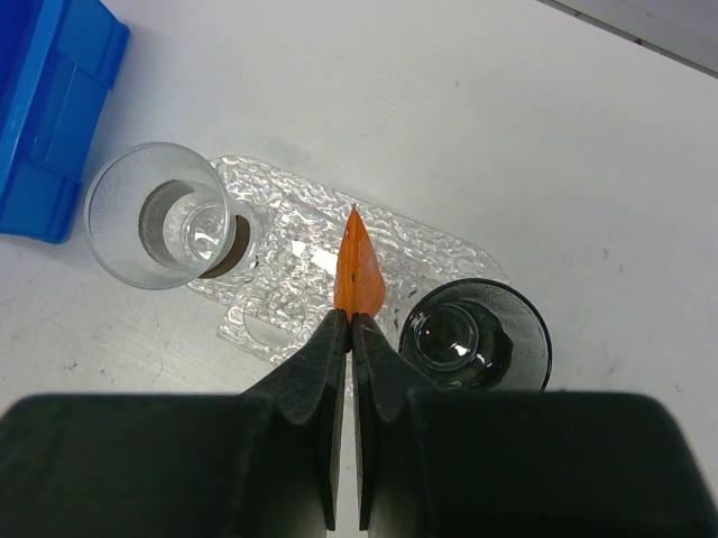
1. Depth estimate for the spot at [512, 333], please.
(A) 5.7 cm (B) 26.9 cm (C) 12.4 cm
(B)
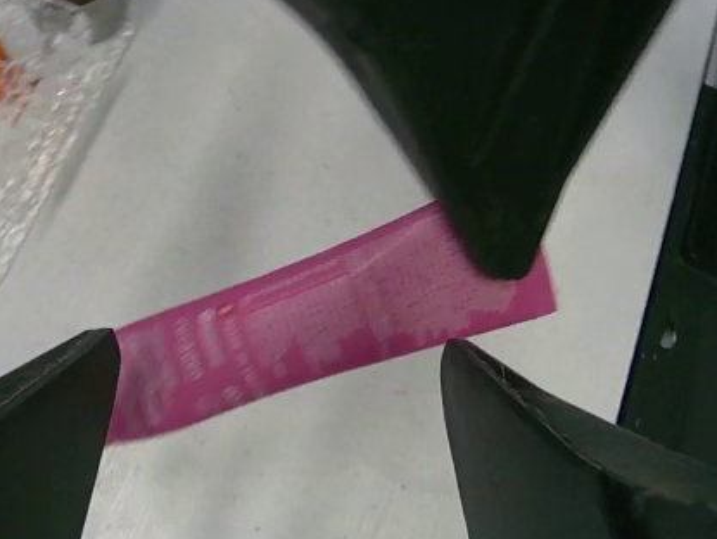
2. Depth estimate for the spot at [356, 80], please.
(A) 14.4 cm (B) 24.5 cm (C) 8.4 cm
(A)
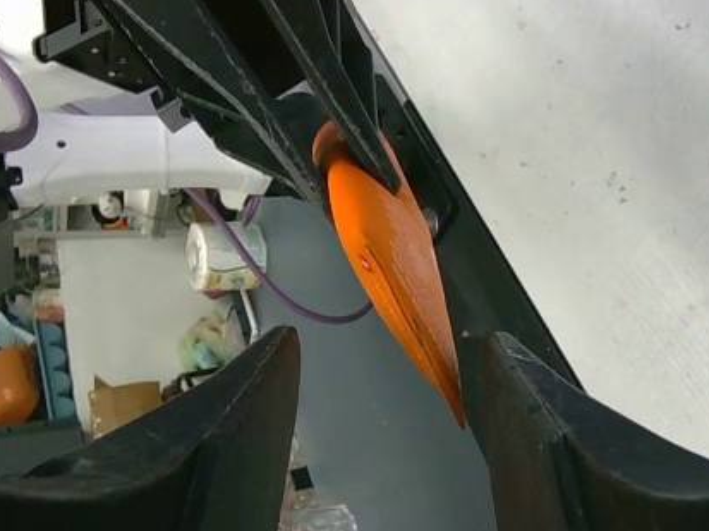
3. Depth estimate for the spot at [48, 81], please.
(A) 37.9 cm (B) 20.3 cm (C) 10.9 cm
(A)
